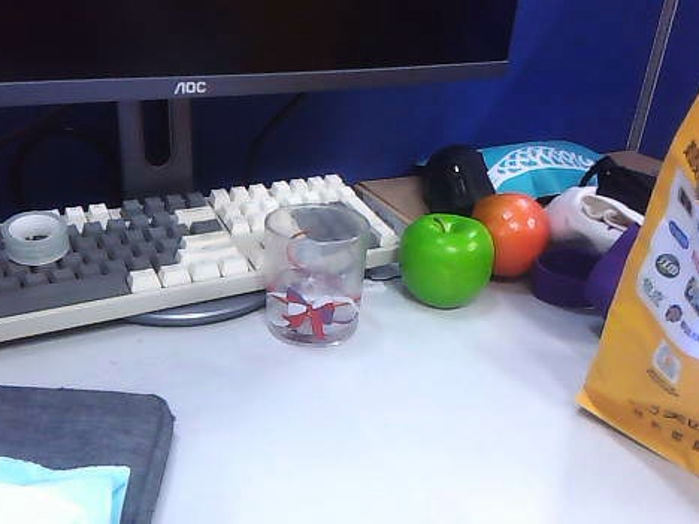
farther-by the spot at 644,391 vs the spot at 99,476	13 centimeters.
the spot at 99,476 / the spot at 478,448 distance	23 centimeters.
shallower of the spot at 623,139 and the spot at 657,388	The spot at 657,388.
